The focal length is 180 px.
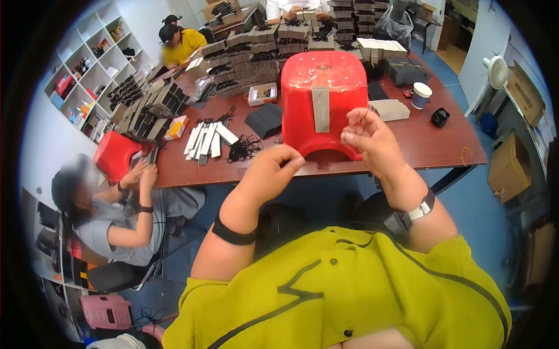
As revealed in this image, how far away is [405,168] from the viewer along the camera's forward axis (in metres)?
0.255

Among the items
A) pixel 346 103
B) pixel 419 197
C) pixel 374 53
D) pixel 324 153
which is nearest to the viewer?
pixel 419 197

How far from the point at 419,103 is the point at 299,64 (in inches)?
19.61

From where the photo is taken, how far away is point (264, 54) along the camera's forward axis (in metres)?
0.531

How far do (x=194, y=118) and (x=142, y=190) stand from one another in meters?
0.396

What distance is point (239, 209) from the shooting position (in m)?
0.269

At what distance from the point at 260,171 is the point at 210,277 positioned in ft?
0.718

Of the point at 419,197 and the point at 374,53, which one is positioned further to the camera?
the point at 374,53

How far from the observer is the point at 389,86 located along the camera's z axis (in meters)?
0.598

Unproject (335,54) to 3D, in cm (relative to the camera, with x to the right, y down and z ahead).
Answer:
(12.5, -34.4, 38.4)

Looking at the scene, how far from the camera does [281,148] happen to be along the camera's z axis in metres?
0.288

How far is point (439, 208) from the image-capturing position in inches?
9.69

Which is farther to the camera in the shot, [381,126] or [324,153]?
[324,153]

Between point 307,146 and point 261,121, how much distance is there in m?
0.207

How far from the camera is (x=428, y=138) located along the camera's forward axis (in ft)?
1.531

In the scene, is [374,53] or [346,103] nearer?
[346,103]

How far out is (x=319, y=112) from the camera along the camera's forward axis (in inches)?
13.78

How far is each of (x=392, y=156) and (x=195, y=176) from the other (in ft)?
1.903

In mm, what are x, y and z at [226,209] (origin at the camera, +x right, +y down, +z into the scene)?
(-104, 47, 279)

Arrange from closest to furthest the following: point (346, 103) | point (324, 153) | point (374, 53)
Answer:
point (346, 103)
point (324, 153)
point (374, 53)

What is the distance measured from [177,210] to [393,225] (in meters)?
1.164

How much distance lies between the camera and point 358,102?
33.0 cm

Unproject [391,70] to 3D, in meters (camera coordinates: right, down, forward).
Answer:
(0.436, -0.475, 0.564)
